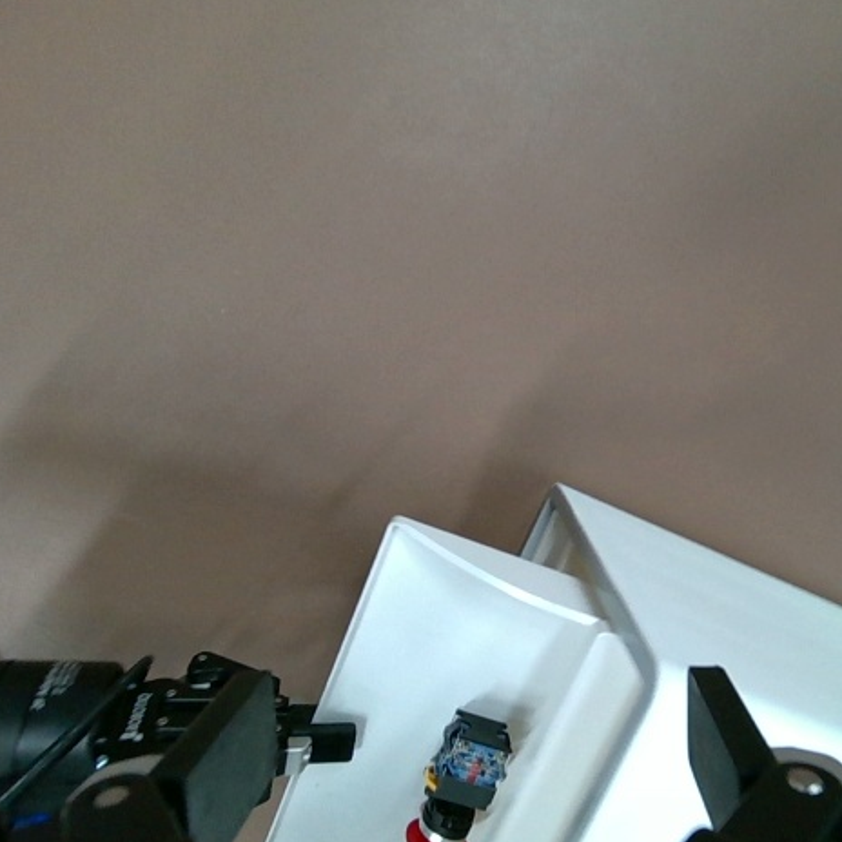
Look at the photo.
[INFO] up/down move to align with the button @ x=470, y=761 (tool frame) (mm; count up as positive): -151
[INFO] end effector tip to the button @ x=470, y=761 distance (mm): 258
